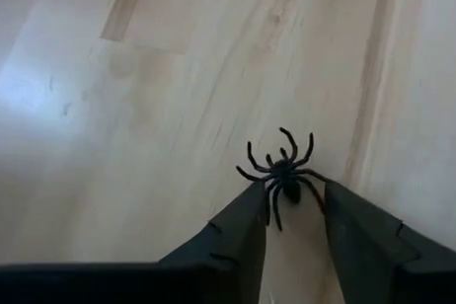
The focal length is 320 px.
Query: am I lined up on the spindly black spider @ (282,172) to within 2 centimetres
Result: Yep.
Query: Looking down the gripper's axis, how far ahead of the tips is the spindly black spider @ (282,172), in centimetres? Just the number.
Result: 0.6
